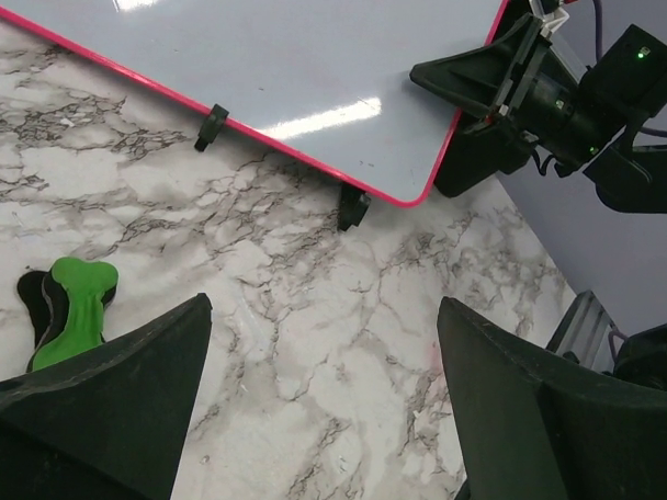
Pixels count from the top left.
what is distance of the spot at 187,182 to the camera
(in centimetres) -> About 34.5 centimetres.
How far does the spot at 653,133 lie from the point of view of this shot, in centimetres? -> About 45.0 centimetres.
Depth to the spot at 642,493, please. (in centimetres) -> About 5.3 centimetres.
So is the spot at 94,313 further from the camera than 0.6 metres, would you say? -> No.
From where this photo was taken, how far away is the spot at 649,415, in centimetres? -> About 4.8 centimetres.
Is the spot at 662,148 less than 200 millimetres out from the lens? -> No.
